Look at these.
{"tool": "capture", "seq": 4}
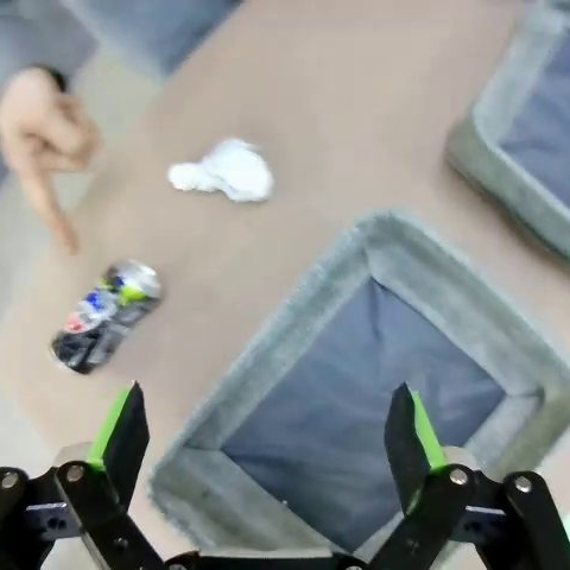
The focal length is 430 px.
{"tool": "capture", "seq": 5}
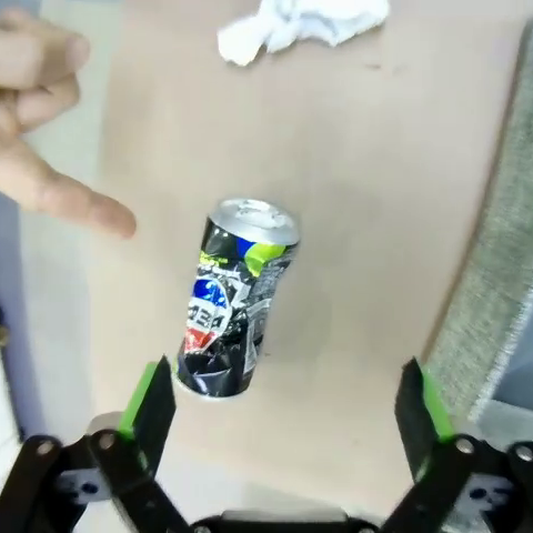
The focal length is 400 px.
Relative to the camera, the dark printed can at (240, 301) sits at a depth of 21.5 cm.
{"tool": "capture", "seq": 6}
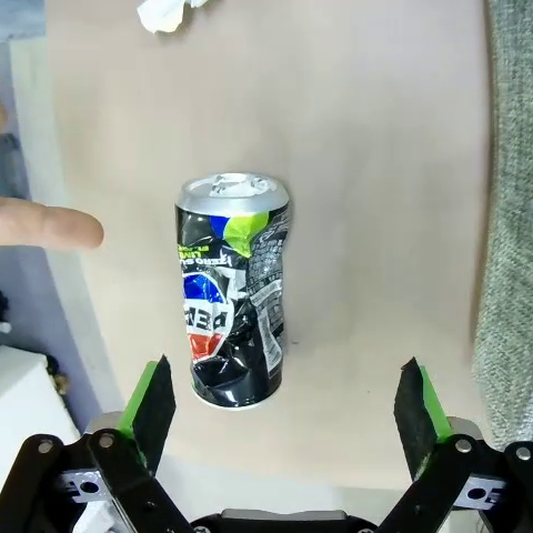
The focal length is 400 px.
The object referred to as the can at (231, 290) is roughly 11.8 cm long.
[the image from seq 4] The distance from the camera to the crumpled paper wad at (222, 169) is 35.8 cm.
